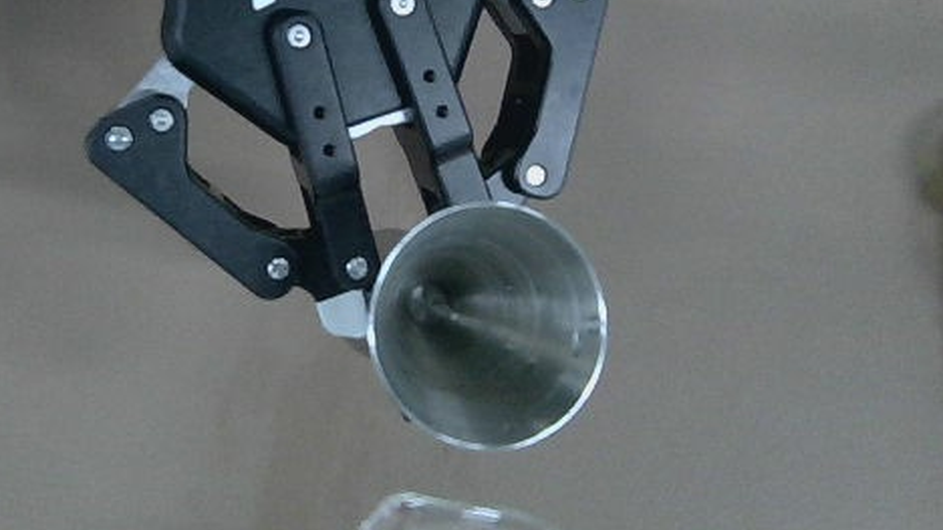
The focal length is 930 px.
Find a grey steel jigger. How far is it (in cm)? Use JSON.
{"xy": [486, 311], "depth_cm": 21.3}
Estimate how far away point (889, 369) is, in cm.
38.5
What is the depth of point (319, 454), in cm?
36.4
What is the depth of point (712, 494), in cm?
36.8
